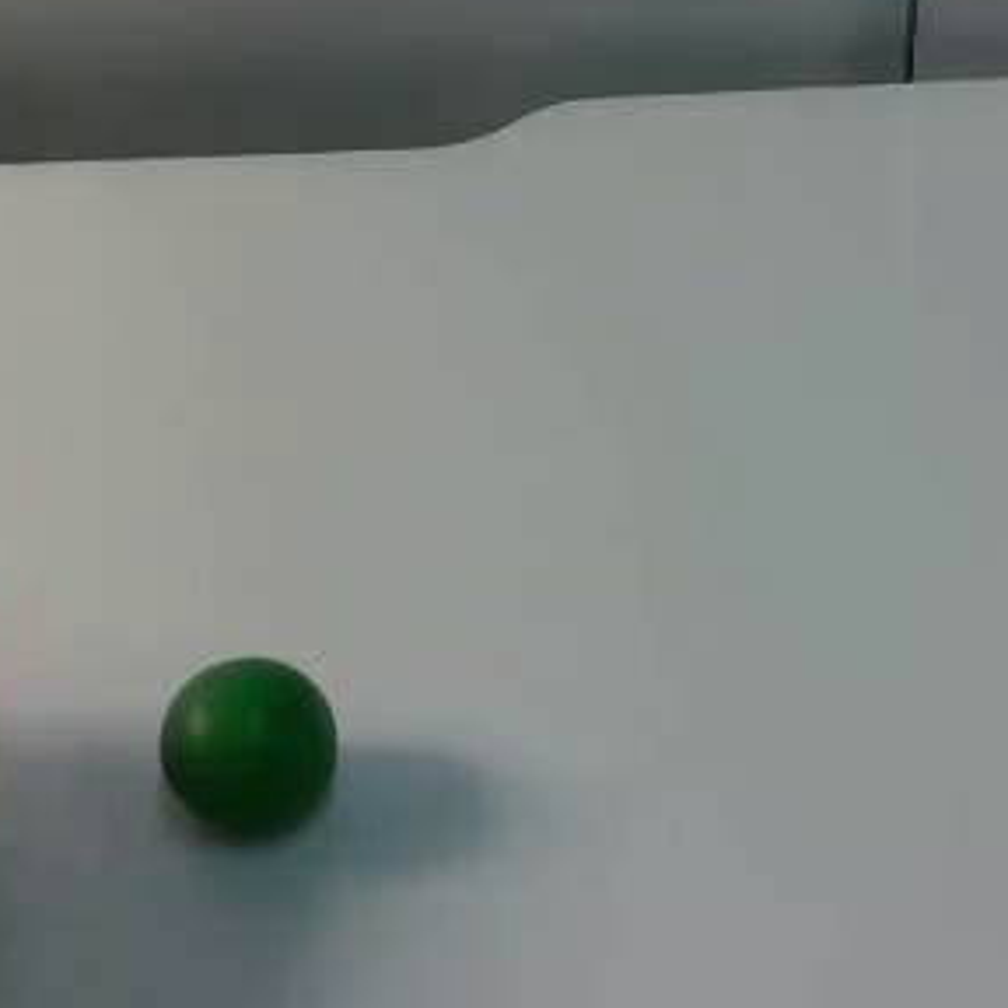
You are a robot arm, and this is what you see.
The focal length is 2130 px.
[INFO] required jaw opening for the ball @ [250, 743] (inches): 1.7
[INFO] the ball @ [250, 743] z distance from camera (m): 0.520
